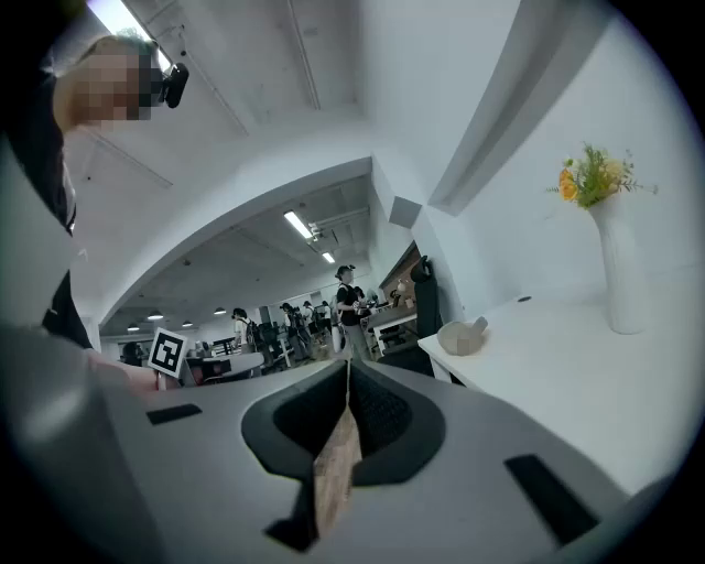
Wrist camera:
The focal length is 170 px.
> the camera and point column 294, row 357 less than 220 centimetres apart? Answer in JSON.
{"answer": false}
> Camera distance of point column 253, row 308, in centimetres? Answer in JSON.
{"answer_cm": 457.0}
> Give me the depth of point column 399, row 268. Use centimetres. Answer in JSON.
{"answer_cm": 291.6}
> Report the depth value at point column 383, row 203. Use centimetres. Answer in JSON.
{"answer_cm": 144.9}
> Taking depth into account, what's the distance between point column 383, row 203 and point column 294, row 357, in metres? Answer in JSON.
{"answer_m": 4.361}
